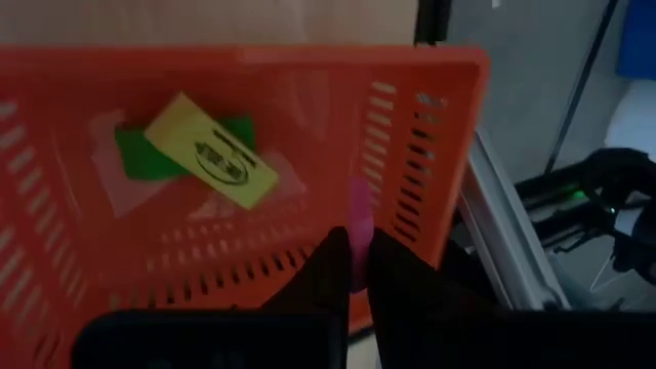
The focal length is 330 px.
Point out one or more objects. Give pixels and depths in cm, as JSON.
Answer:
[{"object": "pink eraser", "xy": [359, 219], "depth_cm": 9.3}, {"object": "orange bin", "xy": [431, 154], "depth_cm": 13.4}, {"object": "green eraser", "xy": [138, 158], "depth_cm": 12.4}]

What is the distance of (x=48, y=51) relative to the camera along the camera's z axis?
0.061m

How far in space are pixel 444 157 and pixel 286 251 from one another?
0.310 ft

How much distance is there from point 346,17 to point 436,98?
55 millimetres

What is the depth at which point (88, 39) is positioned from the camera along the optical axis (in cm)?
10.6

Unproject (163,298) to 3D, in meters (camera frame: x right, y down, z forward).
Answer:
(-0.074, 0.049, 0.146)

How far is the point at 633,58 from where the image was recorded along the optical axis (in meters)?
1.618

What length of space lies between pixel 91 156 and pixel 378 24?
0.130m

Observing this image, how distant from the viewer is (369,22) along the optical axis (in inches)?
5.83

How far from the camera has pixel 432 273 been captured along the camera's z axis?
0.238ft

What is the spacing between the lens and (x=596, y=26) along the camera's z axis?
1.406m

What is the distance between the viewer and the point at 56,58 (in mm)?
61

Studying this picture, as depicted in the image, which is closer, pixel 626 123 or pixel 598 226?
pixel 598 226

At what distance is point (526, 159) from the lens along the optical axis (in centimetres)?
160.9

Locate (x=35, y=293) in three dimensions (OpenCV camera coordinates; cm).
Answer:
(-9.3, 3.3, 10.3)

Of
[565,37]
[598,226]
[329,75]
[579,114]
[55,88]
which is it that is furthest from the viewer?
[579,114]

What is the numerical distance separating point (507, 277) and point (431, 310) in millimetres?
102

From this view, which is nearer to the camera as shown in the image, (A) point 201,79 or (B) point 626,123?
(A) point 201,79
